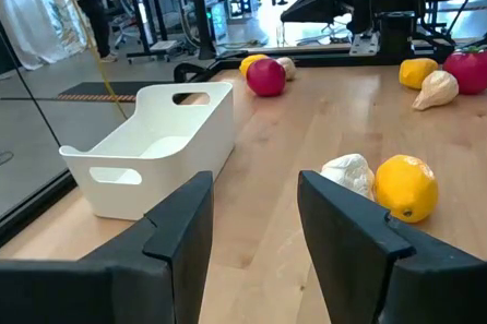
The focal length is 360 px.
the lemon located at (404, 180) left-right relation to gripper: right
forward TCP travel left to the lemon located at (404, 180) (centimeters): 16.7
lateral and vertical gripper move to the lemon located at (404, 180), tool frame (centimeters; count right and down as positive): (13.8, 8.4)
